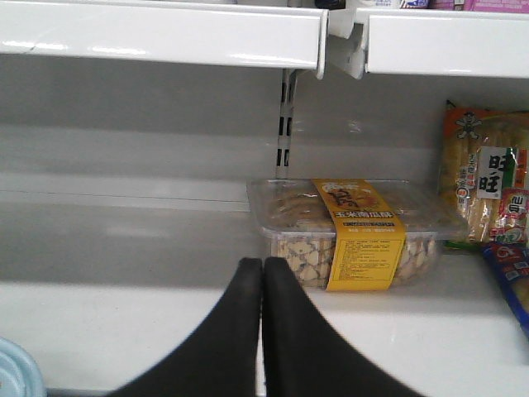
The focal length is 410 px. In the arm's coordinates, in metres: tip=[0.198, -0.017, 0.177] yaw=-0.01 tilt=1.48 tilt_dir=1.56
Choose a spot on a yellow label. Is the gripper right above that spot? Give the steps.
Yellow label: pixel (369, 231)
Going straight down, the gripper lands: below the picture
Offset right in the picture ≈ 0.121 m
Offset up in the picture ≈ 0.262 m
Picture right, in the arm's axes = (cos(yaw), sin(yaw)) = (cos(-0.01), sin(-0.01)) = (1.000, -0.010)
Picture up, in the arm's axes = (-sin(yaw), cos(yaw)) = (0.010, 1.000)
Move = offset right × picture right + offset up × picture up = 0.121 × (1.000, -0.010) + 0.262 × (0.010, 1.000) = (0.124, 0.261) m
Target = tip + move = (0.198, -0.017) + (0.124, 0.261) = (0.322, 0.244) m
Distance to move = √(0.124² + 0.261²) = 0.289 m
Lined up (within 0.02 m)? 0.289 ≥ 0.02, so no
